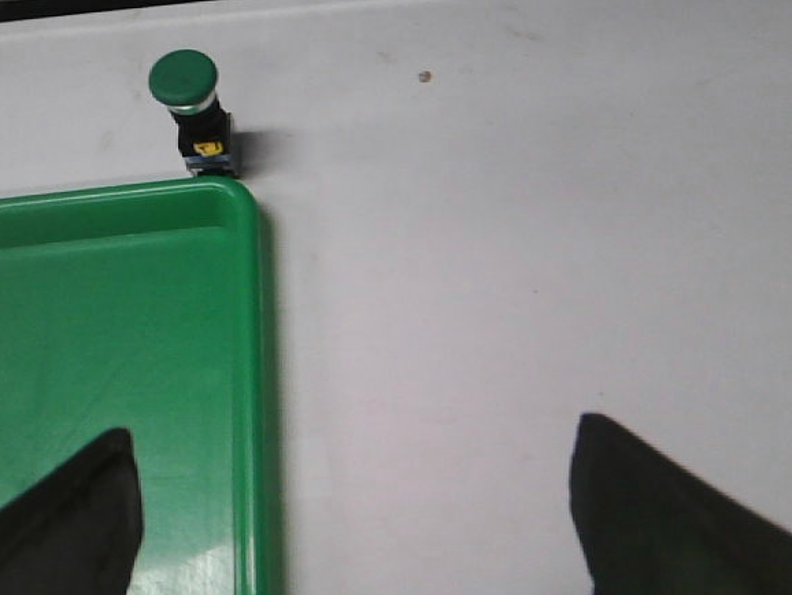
Operator: Along the image's horizontal axis, which side of the green tray near (77, 314) do the jaws fall on?
A: left B: right
Robot: B
Operator: right or left: gripper position relative to the green cap near (184, 74) in the photo?
A: right B: left
Robot: A
Operator: In the photo, which way is toward the green cap near (184, 74) for the gripper, vertically speaking?
A: down B: up
Robot: B
